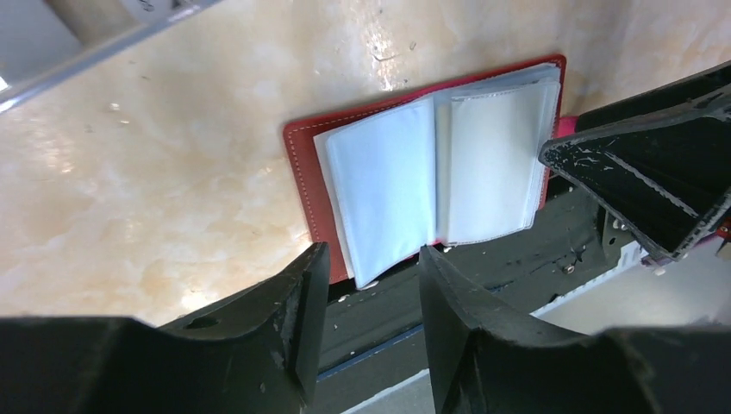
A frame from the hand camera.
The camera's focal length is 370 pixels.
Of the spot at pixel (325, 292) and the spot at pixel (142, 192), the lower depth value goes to the spot at pixel (325, 292).
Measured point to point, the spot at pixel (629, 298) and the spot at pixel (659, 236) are 270 millimeters apart.
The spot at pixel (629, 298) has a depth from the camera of 380 millimeters.
